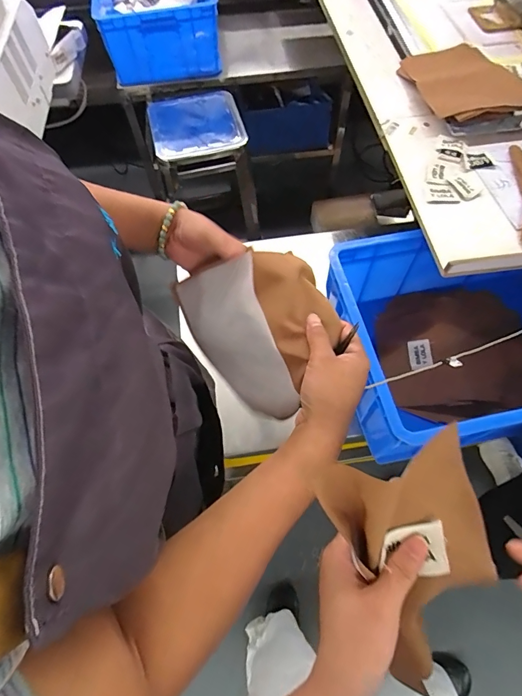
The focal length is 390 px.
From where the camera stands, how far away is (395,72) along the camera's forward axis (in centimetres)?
84.3

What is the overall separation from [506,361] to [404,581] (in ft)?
2.129

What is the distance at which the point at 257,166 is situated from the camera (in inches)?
67.26

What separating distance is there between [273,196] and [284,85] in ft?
1.487

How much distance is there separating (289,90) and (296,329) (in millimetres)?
1601

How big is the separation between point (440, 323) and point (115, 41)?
1.203m

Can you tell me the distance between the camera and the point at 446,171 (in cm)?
69.7

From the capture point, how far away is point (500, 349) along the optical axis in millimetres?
780

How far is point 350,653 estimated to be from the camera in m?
0.262

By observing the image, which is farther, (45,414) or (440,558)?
(440,558)

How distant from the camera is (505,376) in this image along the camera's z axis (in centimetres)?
79.1

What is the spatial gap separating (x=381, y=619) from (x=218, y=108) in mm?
1363

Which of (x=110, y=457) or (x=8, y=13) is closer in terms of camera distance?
(x=110, y=457)

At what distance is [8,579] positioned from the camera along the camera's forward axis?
0.469 ft

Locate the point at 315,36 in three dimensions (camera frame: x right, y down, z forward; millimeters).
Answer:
(181, -1051, 1256)

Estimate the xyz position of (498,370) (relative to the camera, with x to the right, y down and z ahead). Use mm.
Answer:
(479, 43, 795)

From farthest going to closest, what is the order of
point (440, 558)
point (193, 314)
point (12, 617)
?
point (193, 314), point (440, 558), point (12, 617)

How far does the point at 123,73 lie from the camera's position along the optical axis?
1.189 meters

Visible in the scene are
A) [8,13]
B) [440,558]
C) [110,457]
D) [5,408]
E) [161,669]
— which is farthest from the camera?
[8,13]

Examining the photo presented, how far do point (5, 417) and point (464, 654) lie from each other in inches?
55.20

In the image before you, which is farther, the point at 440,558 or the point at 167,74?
the point at 167,74

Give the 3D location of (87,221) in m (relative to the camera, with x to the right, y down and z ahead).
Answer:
(-0.104, -0.076, 0.227)

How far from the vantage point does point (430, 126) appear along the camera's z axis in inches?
29.34
